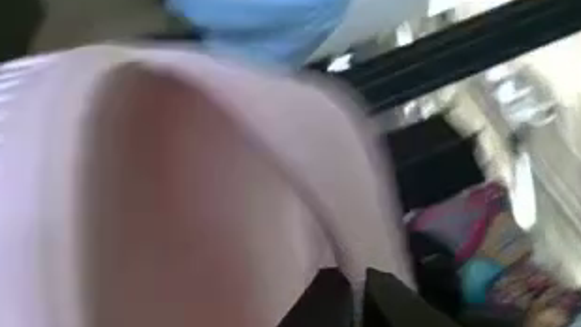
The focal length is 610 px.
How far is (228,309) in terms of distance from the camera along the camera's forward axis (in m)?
0.151

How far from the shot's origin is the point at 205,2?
5.715 feet

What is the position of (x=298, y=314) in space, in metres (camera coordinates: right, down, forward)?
(0.001, 0.021, 0.084)

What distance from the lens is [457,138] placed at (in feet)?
8.721

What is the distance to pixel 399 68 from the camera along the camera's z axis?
467mm

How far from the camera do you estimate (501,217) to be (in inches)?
97.84

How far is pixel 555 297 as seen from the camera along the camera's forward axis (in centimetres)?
206.2

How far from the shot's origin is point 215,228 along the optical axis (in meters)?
0.152

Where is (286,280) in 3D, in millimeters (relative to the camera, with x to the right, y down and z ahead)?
(-1, 30, 155)

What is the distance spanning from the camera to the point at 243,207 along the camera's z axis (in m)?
0.154

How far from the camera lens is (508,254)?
2332 millimetres

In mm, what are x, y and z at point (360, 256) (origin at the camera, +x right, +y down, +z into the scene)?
(12, 16, 105)
